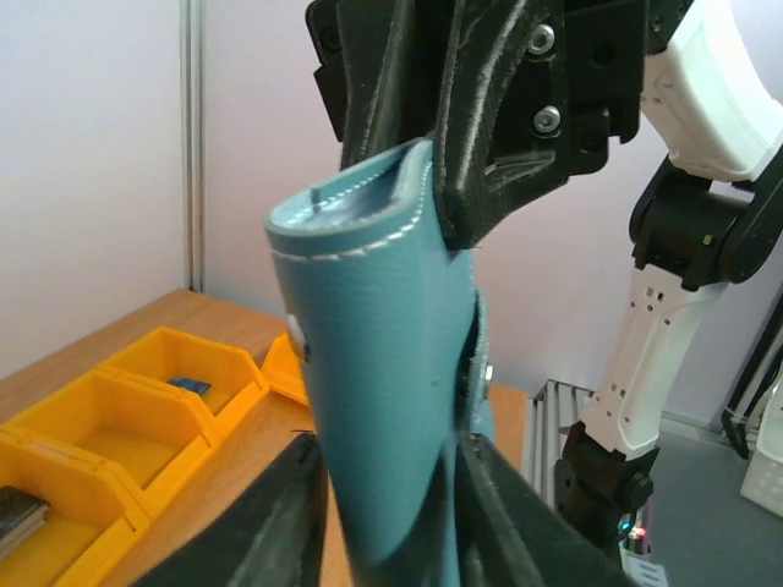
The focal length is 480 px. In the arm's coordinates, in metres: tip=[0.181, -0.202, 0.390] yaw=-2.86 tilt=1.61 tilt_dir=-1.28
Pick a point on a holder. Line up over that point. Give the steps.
Holder: pixel (373, 330)
Going straight down, the gripper lands at: (390, 459)
Gap right in the picture ≈ -0.007 m
Gap up in the picture ≈ -0.020 m (as if seen from straight overhead; perspective puts the point's pixel above the landing spot)
Picture right, in the arm's axes = (cos(yaw), sin(yaw)) = (cos(-2.86), sin(-2.86)) = (-0.961, -0.278)
Picture up, in the arm's axes = (-sin(yaw), cos(yaw)) = (0.278, -0.961)
Move = gap right · picture right + gap up · picture up = -0.007 · (-0.961, -0.278) + (-0.020) · (0.278, -0.961) = (0.001, 0.021) m
Target = tip + move = (0.181, -0.202) + (0.001, 0.021) = (0.182, -0.181) m
Length of the move = √(0.001² + 0.021²) = 0.021 m
Lined up to begin with (within 0.02 m)? 0.021 ≥ 0.02, so no
